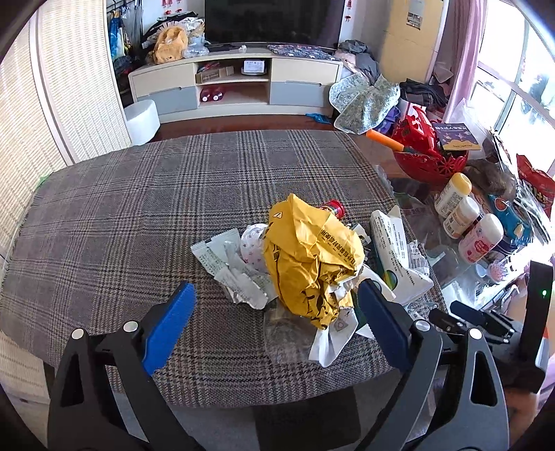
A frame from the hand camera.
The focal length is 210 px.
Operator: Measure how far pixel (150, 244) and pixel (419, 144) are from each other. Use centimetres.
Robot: 58.0cm or so.
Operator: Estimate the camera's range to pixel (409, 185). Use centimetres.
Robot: Roughly 56.4cm.
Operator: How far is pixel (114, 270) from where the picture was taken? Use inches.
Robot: 9.8in, roughly.
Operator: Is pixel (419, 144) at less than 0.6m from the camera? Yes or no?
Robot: Yes.
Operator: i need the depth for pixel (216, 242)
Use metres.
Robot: About 0.279m.
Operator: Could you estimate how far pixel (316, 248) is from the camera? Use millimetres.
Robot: 170mm.
